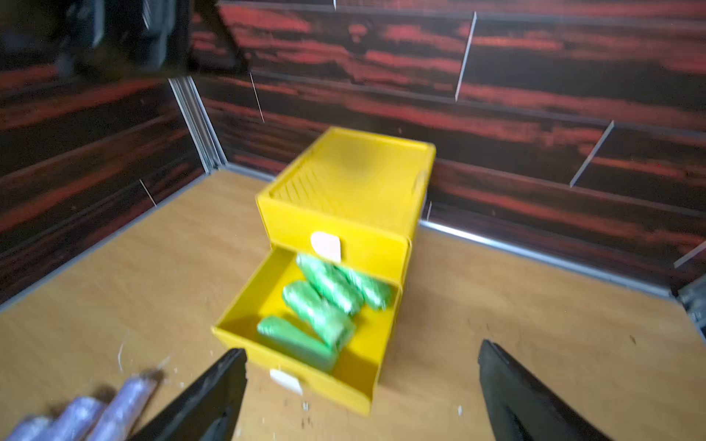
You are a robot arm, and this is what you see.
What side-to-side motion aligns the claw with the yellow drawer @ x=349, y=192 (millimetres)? 12 to the left
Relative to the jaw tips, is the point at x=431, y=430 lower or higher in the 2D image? lower
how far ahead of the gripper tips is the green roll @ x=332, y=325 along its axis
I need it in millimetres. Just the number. 147
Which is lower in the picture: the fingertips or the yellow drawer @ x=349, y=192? the fingertips
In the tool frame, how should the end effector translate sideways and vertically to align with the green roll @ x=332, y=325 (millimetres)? 32 to the left / 149 down
